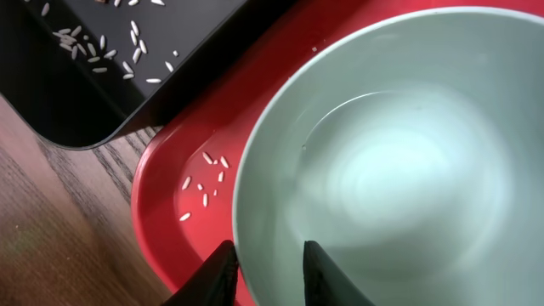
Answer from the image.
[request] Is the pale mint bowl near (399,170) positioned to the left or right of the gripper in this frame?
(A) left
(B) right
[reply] B
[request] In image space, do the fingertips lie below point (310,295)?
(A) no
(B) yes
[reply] A
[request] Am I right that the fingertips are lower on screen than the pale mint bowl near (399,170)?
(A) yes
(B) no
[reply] A
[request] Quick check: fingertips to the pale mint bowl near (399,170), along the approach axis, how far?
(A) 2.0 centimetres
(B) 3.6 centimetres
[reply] B
